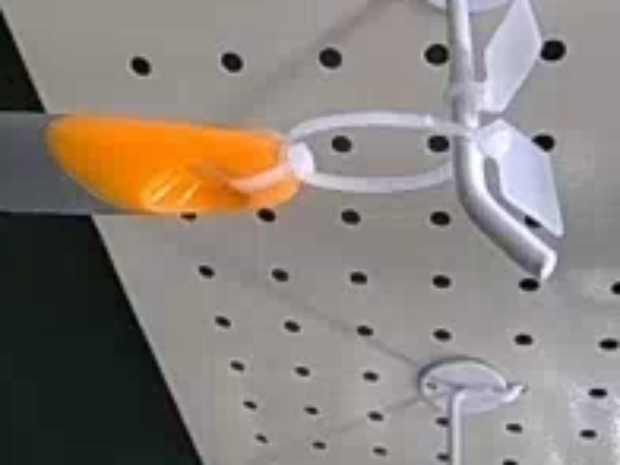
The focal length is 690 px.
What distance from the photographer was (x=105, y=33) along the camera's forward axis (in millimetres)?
194

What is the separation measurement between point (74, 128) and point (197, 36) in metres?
0.083

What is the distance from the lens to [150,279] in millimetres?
266

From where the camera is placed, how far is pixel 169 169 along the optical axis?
4.48 inches

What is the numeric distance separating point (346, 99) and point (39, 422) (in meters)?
0.303

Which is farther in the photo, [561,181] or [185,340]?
[185,340]

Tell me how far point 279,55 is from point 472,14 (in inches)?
2.06

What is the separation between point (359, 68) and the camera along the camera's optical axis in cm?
18.7

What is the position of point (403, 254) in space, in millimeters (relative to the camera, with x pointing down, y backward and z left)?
(7, -233, -31)

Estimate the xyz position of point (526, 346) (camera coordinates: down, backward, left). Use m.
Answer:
(0.041, -0.253, -0.078)

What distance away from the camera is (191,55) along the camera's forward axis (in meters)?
0.194

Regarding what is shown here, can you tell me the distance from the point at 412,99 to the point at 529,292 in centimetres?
8.5

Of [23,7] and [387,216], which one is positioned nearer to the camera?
[23,7]

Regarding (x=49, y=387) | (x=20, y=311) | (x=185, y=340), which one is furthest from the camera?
(x=49, y=387)

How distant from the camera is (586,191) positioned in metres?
0.203

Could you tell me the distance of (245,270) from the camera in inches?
9.92

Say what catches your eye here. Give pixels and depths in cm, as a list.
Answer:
- white hook (479,134): 10.6 cm

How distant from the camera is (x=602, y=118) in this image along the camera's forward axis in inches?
7.30
